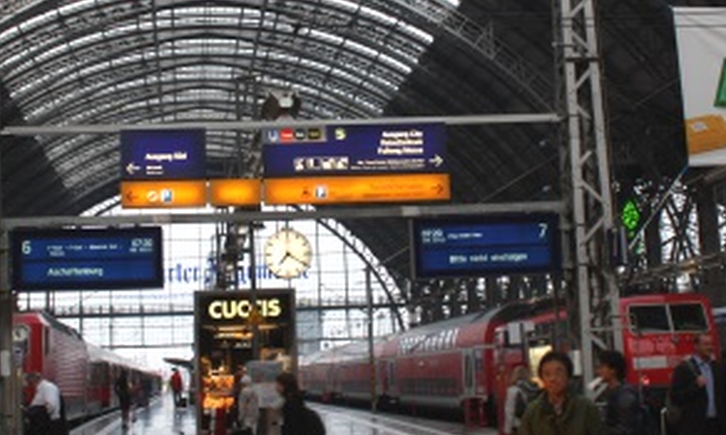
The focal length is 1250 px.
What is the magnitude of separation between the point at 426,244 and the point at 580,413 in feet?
33.0

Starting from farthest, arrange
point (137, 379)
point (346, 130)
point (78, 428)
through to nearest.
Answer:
point (137, 379)
point (78, 428)
point (346, 130)

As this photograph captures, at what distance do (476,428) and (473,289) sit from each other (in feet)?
120

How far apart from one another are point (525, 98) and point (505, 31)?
206 inches

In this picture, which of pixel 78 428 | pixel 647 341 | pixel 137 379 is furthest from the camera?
pixel 137 379

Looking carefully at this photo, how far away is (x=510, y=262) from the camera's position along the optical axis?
17507 mm

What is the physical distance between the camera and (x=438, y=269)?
58.4 feet

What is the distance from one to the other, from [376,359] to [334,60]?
1319 centimetres

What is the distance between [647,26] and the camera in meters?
37.4

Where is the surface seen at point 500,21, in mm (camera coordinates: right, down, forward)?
(4639, -6626, 42140)

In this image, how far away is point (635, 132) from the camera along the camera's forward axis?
1701 inches

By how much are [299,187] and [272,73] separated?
42.1m

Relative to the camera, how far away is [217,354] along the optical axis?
2989 centimetres

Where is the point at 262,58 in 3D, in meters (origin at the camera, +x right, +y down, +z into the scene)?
(-4.63, -7.30, 56.98)

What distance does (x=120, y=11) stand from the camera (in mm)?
48207

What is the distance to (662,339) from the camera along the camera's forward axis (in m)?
26.2

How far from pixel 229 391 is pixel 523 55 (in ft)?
62.3

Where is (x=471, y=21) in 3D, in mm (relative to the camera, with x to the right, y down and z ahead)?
(3562, -6492, 41255)

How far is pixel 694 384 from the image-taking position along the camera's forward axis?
40.0 feet

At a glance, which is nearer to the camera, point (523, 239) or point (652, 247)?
point (523, 239)

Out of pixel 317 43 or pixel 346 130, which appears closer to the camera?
pixel 346 130

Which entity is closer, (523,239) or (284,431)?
(284,431)

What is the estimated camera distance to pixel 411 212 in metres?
17.0
